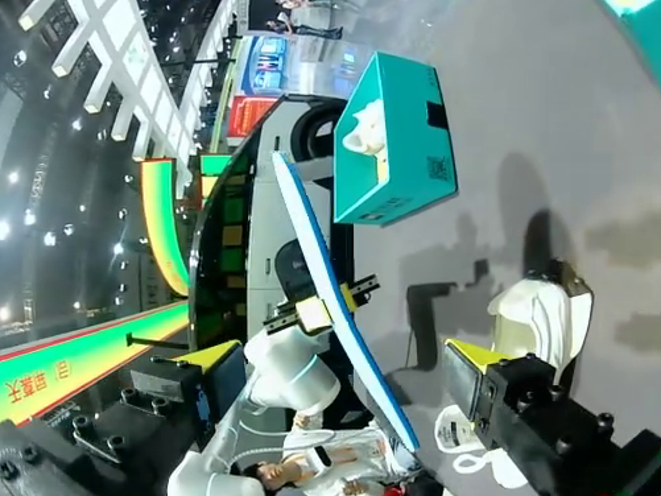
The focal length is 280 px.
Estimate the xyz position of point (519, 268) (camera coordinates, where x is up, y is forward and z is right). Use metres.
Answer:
(-0.029, 0.320, 0.257)

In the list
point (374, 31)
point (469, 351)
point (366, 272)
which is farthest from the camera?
point (374, 31)

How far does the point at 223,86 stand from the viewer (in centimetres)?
615.8

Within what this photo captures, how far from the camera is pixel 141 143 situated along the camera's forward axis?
203.81 inches

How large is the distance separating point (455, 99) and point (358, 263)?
68.7 cm

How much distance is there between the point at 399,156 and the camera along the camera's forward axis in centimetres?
43.6

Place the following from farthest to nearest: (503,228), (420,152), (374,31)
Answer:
1. (374,31)
2. (420,152)
3. (503,228)

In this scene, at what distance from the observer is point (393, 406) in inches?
6.28

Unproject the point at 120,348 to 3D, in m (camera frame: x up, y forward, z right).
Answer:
(-2.244, 4.652, -4.712)

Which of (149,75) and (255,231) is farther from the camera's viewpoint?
(149,75)

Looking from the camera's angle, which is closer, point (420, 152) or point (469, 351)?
point (469, 351)

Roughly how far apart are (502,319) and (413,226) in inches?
15.49

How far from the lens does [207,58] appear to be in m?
5.735

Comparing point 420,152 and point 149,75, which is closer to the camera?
point 420,152

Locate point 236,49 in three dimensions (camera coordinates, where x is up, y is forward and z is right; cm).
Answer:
(543.3, 597.3, -265.5)

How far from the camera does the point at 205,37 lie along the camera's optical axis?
5.523 metres

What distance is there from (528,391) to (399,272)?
0.647m

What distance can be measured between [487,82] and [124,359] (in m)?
7.150

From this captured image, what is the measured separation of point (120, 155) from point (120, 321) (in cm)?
371.1

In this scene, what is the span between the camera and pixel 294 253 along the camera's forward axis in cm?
32.5

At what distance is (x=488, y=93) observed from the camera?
351 millimetres

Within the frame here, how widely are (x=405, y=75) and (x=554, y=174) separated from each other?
353mm

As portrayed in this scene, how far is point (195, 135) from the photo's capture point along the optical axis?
6113 mm
